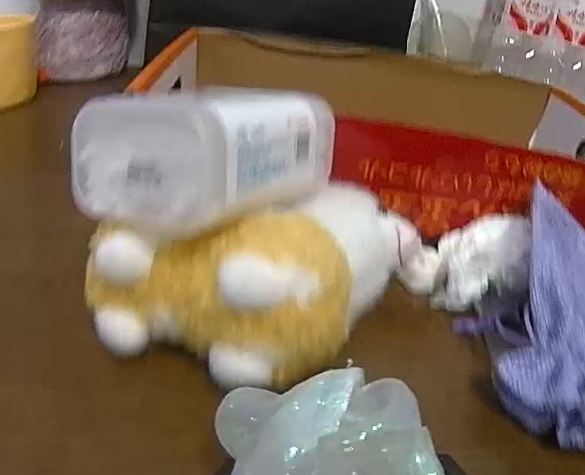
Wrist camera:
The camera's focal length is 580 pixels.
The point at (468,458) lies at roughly 190 mm from the camera.
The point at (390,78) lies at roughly 490 mm from the camera.
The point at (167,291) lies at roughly 198 mm from the camera.
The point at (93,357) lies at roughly 216 mm from the camera.
